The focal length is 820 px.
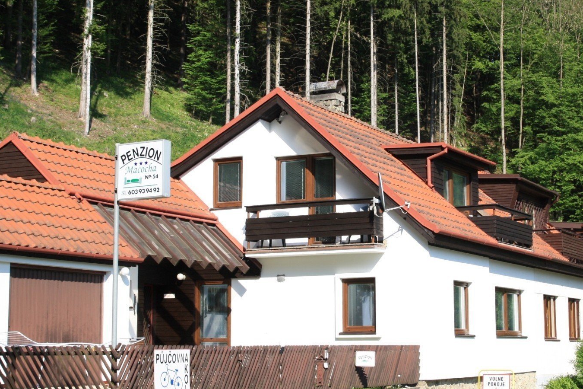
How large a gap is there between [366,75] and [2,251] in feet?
145

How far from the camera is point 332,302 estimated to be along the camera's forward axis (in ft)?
67.9

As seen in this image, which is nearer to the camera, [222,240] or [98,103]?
[222,240]

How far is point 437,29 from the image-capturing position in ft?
188

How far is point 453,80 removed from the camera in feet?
195

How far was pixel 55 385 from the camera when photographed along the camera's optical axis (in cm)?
1248

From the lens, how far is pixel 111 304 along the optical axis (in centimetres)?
1793

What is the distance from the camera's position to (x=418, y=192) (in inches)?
866

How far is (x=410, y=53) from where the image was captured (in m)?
58.0

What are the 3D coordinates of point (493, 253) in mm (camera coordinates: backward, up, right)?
(-22877, -1679, 5724)

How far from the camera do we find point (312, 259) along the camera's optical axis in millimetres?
21067

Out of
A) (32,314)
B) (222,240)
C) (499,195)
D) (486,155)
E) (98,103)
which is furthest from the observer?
(486,155)

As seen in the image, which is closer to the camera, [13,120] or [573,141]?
[13,120]

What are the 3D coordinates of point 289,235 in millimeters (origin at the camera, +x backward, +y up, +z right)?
(-20588, -1038, -34)

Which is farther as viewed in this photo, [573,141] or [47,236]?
[573,141]

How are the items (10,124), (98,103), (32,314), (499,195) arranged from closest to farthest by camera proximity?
(32,314) → (499,195) → (10,124) → (98,103)

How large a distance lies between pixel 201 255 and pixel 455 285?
22.0 ft

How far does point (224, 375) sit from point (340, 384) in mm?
3503

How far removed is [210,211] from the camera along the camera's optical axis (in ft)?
75.2

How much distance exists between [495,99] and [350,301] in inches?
1729

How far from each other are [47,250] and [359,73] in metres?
45.7

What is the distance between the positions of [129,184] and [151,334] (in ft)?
29.9

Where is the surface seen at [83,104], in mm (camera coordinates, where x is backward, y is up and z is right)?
(-44312, 4836, -11165)
